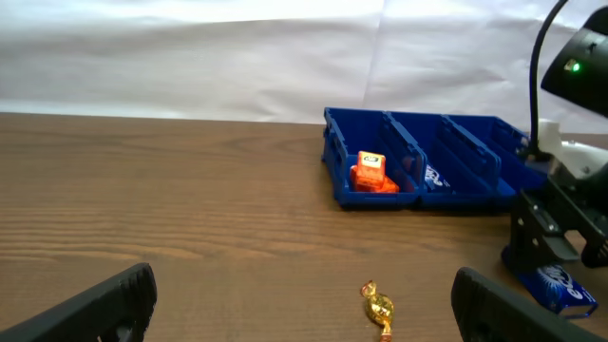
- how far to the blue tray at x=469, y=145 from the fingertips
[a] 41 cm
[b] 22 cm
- [a]
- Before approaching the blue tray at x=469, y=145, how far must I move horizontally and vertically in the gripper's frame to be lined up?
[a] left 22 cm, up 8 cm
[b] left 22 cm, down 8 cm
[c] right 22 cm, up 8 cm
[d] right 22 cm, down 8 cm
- [d]
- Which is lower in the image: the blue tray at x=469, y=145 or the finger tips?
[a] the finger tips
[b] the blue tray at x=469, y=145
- [a]
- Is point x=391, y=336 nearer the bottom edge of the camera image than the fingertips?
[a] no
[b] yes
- [b]
